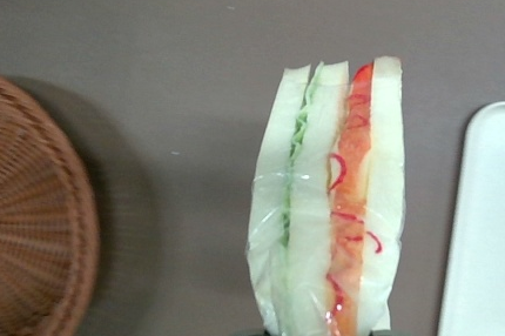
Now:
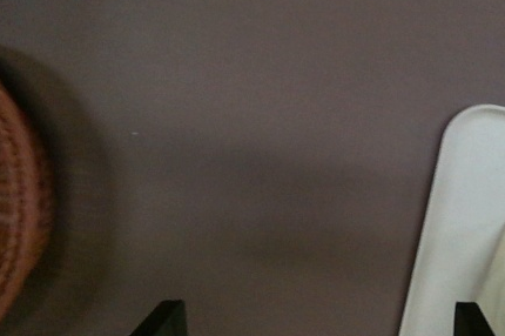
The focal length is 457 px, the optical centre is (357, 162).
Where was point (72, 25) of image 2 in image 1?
[103, 54]
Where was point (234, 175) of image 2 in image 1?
hidden
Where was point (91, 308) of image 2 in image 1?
[143, 325]
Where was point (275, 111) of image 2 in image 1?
hidden
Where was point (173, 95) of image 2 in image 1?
[210, 114]
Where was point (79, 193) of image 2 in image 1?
[122, 215]
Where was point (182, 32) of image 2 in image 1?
[215, 54]
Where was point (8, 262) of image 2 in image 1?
[73, 287]
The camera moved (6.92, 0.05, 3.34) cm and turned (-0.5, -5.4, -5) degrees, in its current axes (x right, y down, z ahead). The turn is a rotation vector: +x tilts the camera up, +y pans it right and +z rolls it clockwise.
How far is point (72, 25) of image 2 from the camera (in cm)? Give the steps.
In image 1: (103, 54)
Lens distortion: small
Corrected for the turn = (103, 54) rotated by (0.5, 5.4, 5) degrees = (166, 36)
Parallax in x = 166 - 72 = 94 px
Pixels from centre = 166 - 357 = -191 px
Depth = (focal length × move right - pixels from centre × move ahead) / parallax = (457 × 6.92 - (-191) × 3.34) / 94 = (3162.44 - (-637.94)) / 94 = 3800.38 / 94 = 40.4 cm
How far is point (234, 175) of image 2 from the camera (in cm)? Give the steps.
In image 1: hidden, so can't triangulate
Depth by eye ≈ 38.9 cm
